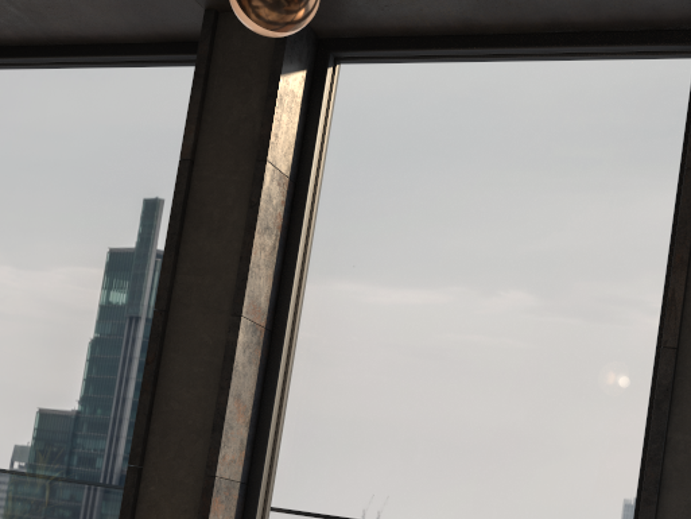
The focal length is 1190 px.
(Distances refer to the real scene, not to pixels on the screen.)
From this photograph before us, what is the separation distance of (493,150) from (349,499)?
4.63 feet

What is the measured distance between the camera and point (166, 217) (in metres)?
5.04

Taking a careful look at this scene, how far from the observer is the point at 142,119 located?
5.22 m

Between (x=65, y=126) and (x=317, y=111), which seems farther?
(x=65, y=126)

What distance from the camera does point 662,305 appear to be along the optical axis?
411cm

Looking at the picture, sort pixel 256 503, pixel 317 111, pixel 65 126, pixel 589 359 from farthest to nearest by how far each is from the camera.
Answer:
pixel 65 126 → pixel 317 111 → pixel 256 503 → pixel 589 359

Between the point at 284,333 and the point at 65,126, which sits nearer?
the point at 284,333

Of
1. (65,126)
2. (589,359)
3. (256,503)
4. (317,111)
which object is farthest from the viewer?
(65,126)

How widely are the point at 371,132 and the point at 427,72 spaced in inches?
12.3

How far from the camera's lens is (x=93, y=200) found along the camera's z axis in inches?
205

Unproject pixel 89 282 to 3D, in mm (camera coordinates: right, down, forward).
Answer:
(-1082, 100, 5096)

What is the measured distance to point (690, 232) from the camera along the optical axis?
3.89 m

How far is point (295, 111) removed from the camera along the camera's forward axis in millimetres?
4775

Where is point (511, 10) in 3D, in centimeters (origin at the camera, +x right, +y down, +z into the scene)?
(60, -88, 446)

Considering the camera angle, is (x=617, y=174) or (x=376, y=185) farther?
(x=376, y=185)

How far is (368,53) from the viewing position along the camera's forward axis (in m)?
4.85

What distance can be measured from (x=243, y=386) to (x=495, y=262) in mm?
1043

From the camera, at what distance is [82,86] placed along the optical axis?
5390mm

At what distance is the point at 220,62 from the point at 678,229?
192 cm

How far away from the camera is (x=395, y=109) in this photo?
4767mm

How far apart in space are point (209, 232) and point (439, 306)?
93cm

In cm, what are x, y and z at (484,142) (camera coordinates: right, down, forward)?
(52, -43, 458)

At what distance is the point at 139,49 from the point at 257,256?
1.27 metres
